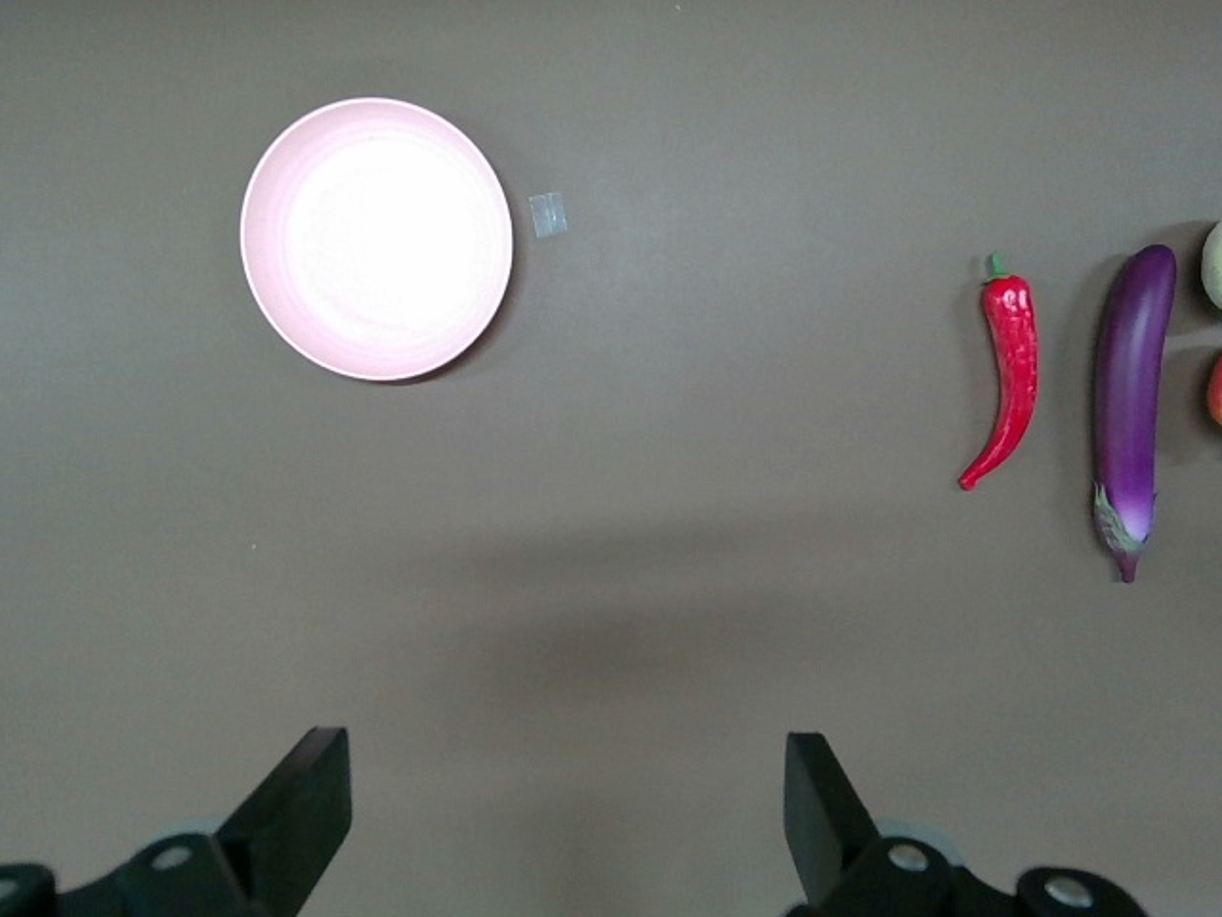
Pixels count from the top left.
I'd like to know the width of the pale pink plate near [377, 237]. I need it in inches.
8in
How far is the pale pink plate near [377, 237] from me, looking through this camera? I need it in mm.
545mm
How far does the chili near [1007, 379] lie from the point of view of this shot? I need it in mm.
548mm
